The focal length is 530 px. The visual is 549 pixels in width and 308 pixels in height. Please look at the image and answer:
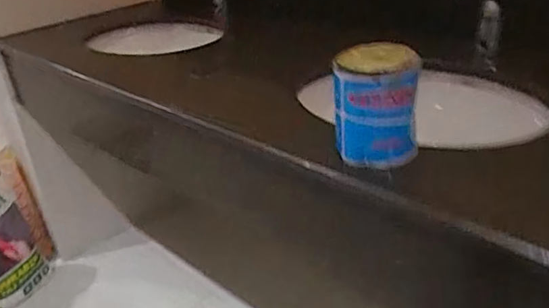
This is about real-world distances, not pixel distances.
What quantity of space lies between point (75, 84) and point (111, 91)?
0.12m

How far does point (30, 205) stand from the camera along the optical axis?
185.5 cm

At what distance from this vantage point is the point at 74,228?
201.5 cm

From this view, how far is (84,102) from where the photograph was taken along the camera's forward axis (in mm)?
1208

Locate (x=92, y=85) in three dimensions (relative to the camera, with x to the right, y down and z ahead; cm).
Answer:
(-39.5, -14.8, 114.5)

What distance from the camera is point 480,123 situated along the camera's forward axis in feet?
3.21

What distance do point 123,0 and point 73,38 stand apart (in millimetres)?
313

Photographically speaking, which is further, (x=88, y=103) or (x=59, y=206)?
(x=59, y=206)

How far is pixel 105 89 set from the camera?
112.5 centimetres

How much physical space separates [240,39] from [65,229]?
1059 mm

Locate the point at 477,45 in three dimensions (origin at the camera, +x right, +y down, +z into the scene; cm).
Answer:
(39.0, -20.9, 102.1)

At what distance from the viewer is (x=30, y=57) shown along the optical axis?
1.28 m

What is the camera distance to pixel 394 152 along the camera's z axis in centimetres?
67.5

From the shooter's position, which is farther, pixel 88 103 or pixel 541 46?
pixel 88 103

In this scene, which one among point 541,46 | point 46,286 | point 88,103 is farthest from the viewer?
point 46,286

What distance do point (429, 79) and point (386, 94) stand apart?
0.41 meters

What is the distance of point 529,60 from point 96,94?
0.91 meters

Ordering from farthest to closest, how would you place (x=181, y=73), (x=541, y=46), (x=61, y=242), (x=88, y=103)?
(x=61, y=242), (x=181, y=73), (x=88, y=103), (x=541, y=46)

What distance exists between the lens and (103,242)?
6.591ft

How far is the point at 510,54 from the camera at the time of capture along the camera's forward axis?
41.50 inches

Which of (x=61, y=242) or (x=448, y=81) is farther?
(x=61, y=242)

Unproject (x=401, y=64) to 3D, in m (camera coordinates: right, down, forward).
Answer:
(0.151, -0.107, 0.631)
